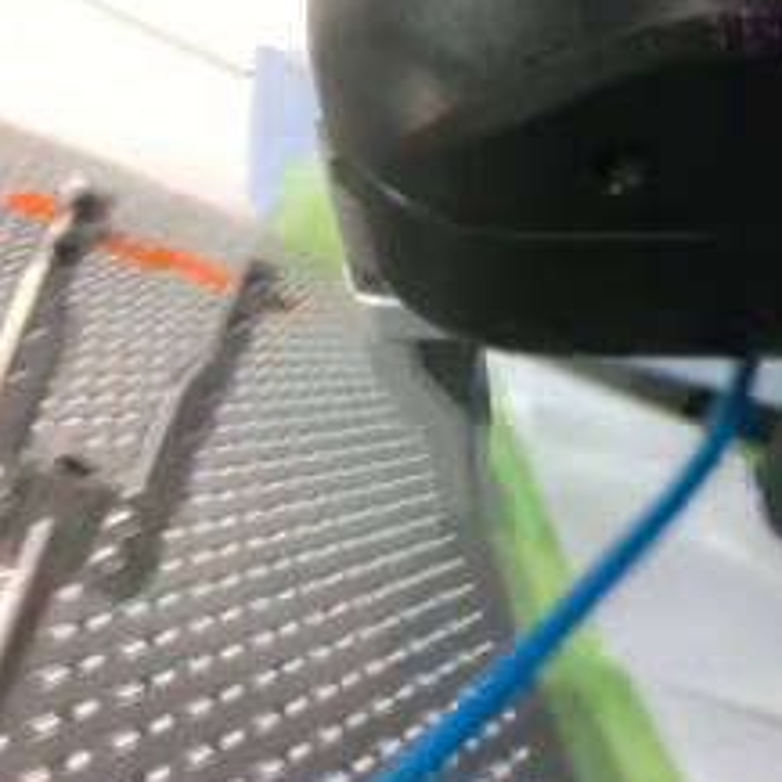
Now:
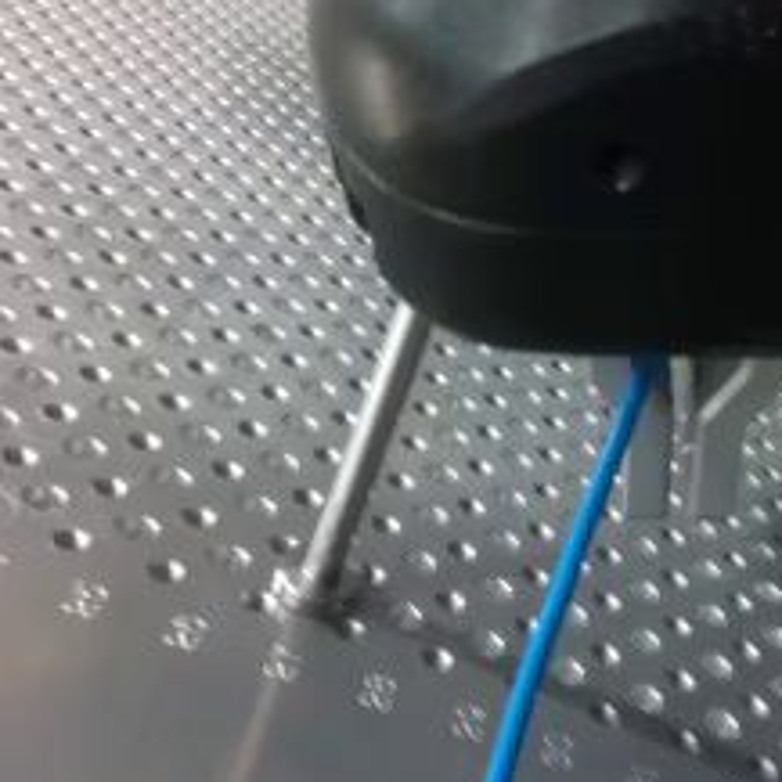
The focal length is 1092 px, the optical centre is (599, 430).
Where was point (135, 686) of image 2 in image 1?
out of view
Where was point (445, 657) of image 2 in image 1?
out of view
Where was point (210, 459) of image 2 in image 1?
out of view
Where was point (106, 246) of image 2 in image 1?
out of view
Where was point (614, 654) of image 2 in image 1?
out of view
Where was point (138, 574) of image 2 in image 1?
out of view
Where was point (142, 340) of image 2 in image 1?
out of view
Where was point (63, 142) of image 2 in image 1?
out of view
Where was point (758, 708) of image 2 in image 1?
out of view
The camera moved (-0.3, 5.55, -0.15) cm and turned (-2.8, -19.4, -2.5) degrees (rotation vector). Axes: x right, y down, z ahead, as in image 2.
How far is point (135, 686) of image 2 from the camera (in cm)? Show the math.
Same point in image 1: out of view, so can't triangulate
Depth: about 20.5 cm
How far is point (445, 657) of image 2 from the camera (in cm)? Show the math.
Same point in image 1: out of view, so can't triangulate
Depth: about 24.5 cm
